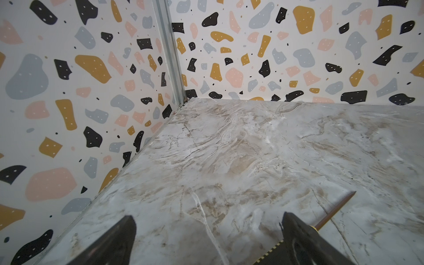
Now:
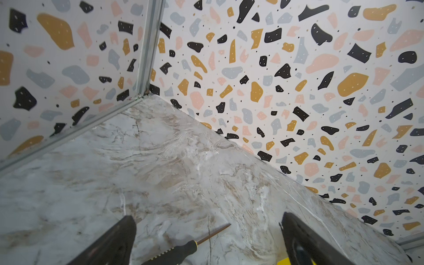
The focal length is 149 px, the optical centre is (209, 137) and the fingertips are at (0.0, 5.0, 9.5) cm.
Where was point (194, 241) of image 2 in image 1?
[310, 226]
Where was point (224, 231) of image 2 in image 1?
[351, 204]
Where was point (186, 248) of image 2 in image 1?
[301, 238]
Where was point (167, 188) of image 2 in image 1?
[241, 172]
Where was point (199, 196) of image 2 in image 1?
[285, 170]
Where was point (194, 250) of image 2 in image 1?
[317, 239]
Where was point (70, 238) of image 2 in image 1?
[157, 252]
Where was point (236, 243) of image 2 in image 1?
[384, 217]
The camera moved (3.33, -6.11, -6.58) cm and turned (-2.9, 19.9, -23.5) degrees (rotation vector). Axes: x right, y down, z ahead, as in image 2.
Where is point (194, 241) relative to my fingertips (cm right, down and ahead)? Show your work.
Same point in image 1: (310, 226)
Lens distortion: small, but non-square pixels can throw off triangulation
Depth by eye ≈ 26.3 cm
Right of the camera ≈ -2.6 cm
Down from the camera ≈ 17.3 cm
From the fingertips = (right, down, depth) - fingertips = (-2.6, 17.3, 26.3) - (0.0, 5.0, 9.5) = (-2.6, 12.3, 16.8) cm
Would closing now pinch that exact spot? no
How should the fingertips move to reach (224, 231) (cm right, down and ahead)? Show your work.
Same point in image 1: (351, 204)
Lens distortion: small
With the camera's turn undone = (351, 204) rotated by (2.9, -19.9, 23.5) degrees = (247, 215)
Parallax in x = 247 - 224 = 23 px
Pixels from centre = 247 - 209 = 38 px
Depth = (focal length × move right - pixels from centre × move ahead) / parallax = (149 × 3.33 - 38 × (-6.58)) / 23 = (496.17 - (-250.04)) / 23 = 746.21 / 23 = 32.4 cm
Right of the camera ≈ 3.3 cm
Down from the camera ≈ 19.3 cm
From the fingertips = (right, down, depth) - fingertips = (3.3, 19.3, 32.4) - (0.0, 5.0, 9.5) = (3.3, 14.3, 22.9) cm
Would closing now pinch that exact spot? no
